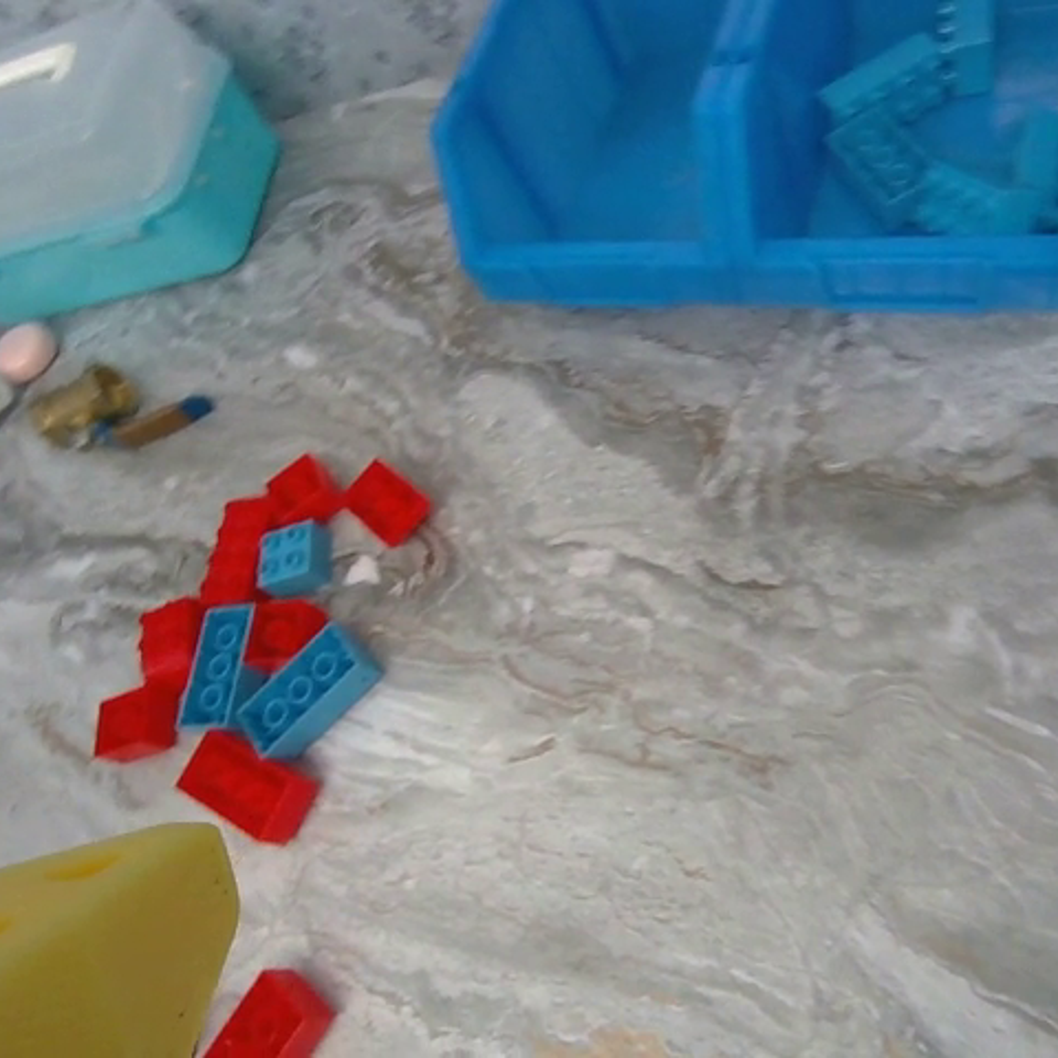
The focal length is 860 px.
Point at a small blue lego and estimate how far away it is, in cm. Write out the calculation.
Location: (223, 682)
Opposite edges: (212, 729), (245, 608)
Size in the image = √((245 − 212)² + (729 − 608)²) = 125 px
Physical size ≈ 6.3 cm
Depth = focal length × physical size / size in the image = 860 × 6.3 / 125 = 43.3 cm
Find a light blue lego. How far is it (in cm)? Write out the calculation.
Location: (329, 673)
Opposite edges: (256, 744), (360, 646)
Size in the image = √((360 − 256)² + (744 − 646)²) = 143 px
Physical size ≈ 6.9 cm
Depth = focal length × physical size / size in the image = 860 × 6.9 / 143 = 41.5 cm
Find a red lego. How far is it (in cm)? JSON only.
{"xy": [281, 1019], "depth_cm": 34.7}
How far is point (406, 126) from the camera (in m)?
0.631
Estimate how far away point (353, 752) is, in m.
0.416
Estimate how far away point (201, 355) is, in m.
0.592
